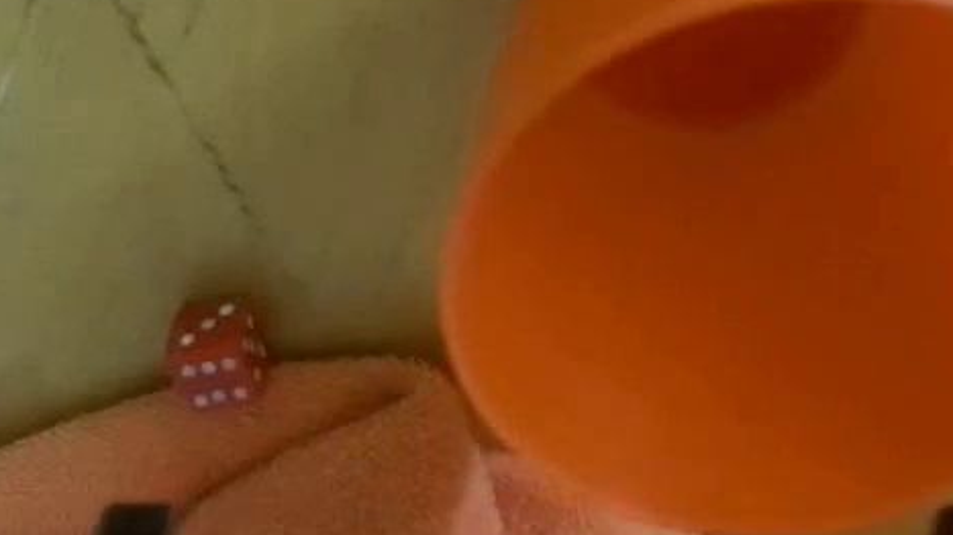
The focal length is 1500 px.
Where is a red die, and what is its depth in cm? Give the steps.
Location: (219, 358)
Opposite edges: (205, 298), (226, 406)
Apparent size = sqrt((226 - 205)^2 + (406 - 298)^2) = 110 px
Actual size ≈ 2.1 cm
Depth = focal length * actual size / apparent size = 1500 * 2.1 / 110 = 28.6 cm
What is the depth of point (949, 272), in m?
0.201
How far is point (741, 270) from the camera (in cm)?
22.7
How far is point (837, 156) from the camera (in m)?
0.230
